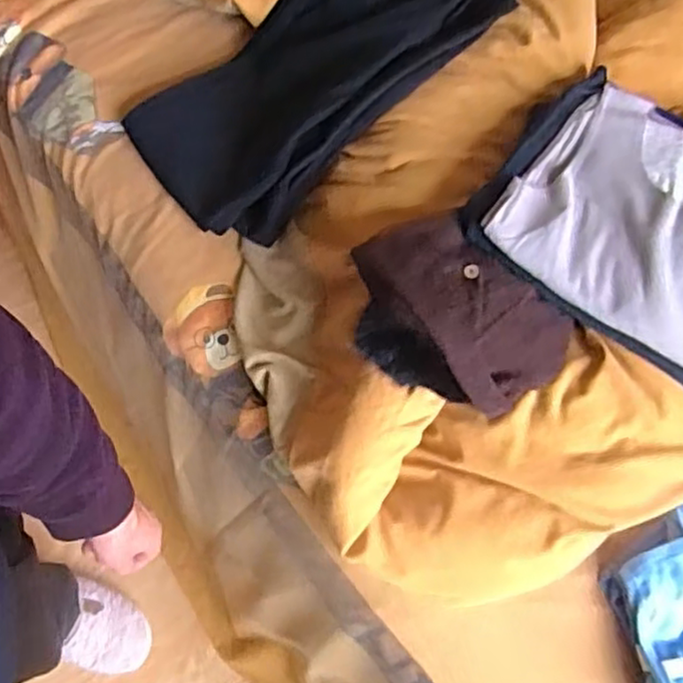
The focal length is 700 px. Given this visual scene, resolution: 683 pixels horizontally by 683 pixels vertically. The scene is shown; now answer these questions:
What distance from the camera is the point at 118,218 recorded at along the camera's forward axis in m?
0.921

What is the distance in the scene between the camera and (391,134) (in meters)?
0.895

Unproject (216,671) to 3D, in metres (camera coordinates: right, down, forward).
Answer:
(-0.223, 0.561, 1.158)

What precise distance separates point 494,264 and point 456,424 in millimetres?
177

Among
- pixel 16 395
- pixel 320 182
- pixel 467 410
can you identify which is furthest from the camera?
pixel 320 182

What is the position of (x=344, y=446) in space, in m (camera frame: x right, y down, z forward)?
(-0.006, 0.110, 0.737)

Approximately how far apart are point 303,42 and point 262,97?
0.087m

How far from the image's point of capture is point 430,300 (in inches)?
29.61

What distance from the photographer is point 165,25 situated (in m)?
1.008

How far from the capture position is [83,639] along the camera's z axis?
3.509 ft

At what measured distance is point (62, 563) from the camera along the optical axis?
111.5cm

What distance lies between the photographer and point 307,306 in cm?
84.9

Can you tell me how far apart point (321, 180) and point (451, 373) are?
0.306 metres

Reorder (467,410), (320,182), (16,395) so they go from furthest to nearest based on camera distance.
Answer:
(320,182), (467,410), (16,395)

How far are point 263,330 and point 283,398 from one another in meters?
0.096

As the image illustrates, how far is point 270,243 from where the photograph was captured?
908mm

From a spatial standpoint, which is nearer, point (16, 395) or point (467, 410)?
point (16, 395)

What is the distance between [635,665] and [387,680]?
0.262 meters

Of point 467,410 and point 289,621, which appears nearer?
point 467,410

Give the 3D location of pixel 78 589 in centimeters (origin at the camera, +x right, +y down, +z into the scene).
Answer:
(-44.3, 41.1, 109.2)

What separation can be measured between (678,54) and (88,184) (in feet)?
2.513

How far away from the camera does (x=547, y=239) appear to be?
2.599 feet
